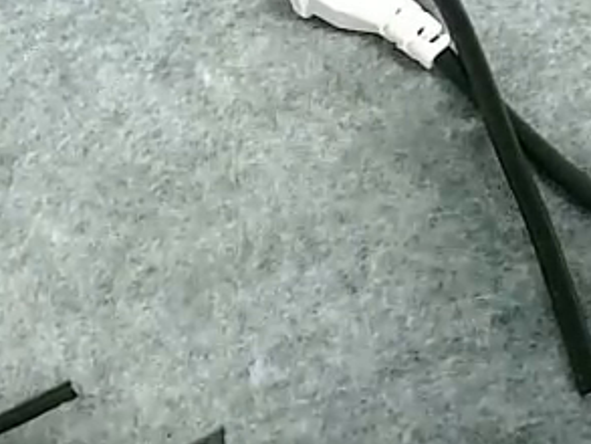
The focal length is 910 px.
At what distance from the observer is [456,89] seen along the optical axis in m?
0.213

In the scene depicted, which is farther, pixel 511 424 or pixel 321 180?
pixel 321 180

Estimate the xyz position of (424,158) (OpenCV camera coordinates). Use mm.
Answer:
(29, -14, 208)

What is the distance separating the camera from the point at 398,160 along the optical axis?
0.209 metres

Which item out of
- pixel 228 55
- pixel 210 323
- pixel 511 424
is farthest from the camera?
pixel 228 55

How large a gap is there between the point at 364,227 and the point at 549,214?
40mm

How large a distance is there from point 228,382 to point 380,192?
0.054m

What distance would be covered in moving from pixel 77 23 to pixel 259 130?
6.1 cm

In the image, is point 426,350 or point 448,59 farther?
point 448,59

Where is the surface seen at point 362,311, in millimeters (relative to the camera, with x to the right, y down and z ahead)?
(14, 19, 195)

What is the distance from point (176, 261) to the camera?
20.9 centimetres

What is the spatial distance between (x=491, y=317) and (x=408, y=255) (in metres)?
0.023

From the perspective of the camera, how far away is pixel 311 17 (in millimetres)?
229

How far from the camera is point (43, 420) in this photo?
0.199 meters

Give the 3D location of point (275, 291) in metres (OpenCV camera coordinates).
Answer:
(-0.004, 0.015, 0.201)

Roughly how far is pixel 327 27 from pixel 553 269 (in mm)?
82

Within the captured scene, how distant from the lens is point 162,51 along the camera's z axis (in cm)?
23.3

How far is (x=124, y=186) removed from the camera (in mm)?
219

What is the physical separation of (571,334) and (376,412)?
0.139ft

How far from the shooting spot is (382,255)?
0.655 feet

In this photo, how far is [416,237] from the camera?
200 mm

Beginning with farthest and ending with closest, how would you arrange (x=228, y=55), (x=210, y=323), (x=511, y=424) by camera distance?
(x=228, y=55), (x=210, y=323), (x=511, y=424)
